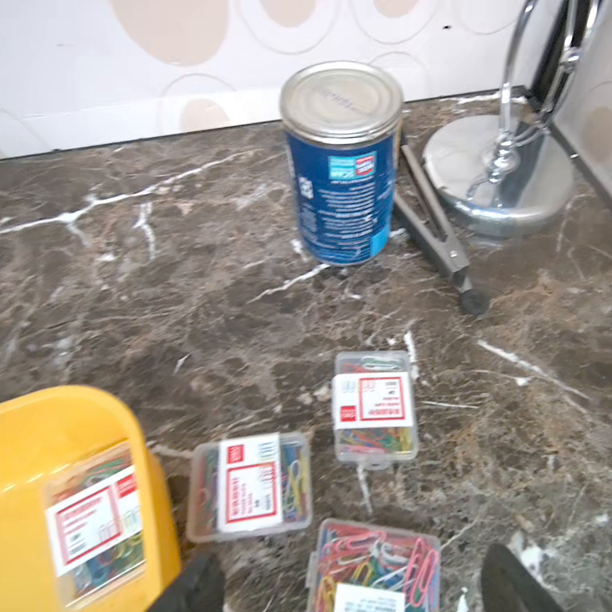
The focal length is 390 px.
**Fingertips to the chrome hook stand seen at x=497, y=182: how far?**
14.0 in.

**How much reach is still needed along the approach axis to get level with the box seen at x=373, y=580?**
2.8 in.

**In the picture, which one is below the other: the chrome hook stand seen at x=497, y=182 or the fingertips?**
The fingertips.

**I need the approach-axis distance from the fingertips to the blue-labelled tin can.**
8.6 in.

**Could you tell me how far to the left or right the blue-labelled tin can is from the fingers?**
0.3 in left.

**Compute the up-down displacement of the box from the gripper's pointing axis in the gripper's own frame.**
4.3 in down.

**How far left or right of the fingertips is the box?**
0.4 in right.

